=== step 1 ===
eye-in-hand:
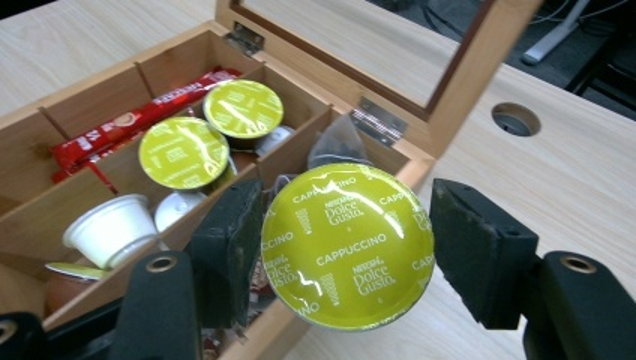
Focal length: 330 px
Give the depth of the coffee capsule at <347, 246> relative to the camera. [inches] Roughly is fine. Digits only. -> 3
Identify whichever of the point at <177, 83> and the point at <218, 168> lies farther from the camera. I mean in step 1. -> point at <177, 83>
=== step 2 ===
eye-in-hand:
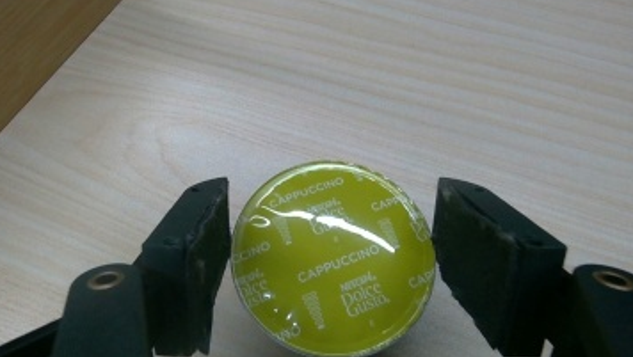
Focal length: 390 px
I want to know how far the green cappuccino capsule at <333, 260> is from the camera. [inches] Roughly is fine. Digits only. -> 3
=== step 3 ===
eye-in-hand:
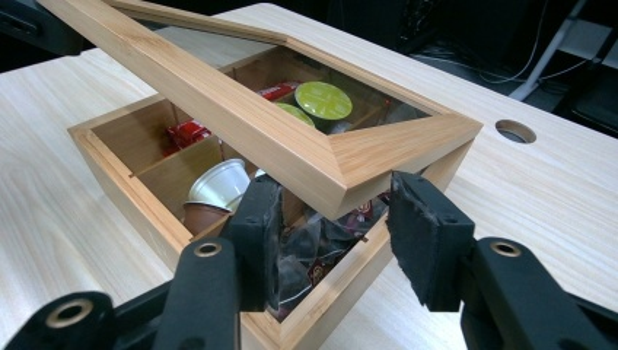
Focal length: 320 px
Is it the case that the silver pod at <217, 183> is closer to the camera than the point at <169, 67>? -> no
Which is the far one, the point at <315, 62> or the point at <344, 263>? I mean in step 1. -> point at <315, 62>
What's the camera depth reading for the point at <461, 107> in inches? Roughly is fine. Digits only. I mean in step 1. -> 7
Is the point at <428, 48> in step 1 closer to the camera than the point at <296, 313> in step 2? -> no
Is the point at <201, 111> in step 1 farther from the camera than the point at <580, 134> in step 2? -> yes
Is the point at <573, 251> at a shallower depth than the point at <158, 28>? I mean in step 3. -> no
